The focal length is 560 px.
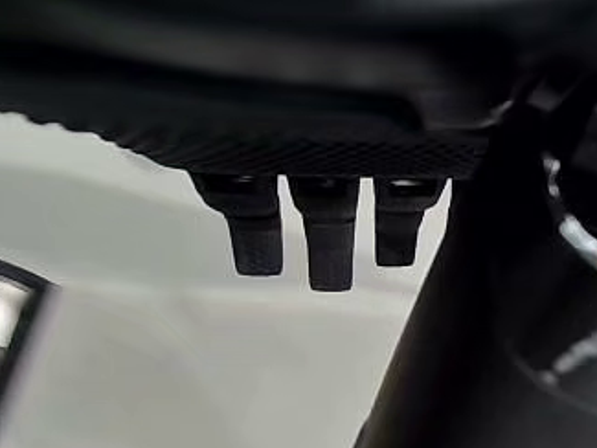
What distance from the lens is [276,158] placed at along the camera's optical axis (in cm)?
8.8

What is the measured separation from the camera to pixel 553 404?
4.9cm

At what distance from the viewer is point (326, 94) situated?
0.199ft

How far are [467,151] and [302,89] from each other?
0.03 m

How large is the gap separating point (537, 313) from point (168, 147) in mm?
54

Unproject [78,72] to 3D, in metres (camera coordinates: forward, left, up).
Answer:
(0.062, 0.022, 0.015)

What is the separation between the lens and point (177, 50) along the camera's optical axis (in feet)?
0.19

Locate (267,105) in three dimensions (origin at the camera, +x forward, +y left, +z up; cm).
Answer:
(6.3, 0.3, 1.3)

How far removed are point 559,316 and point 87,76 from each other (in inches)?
2.08

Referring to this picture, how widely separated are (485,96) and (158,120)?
0.125ft

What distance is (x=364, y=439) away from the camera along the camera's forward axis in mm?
73

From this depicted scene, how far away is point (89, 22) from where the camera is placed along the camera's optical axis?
57 millimetres

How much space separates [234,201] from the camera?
0.14 metres

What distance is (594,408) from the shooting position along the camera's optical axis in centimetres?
4.8

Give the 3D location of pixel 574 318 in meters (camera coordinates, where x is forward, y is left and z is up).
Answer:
(0.048, -0.025, -0.009)

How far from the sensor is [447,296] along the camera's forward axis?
2.33 inches
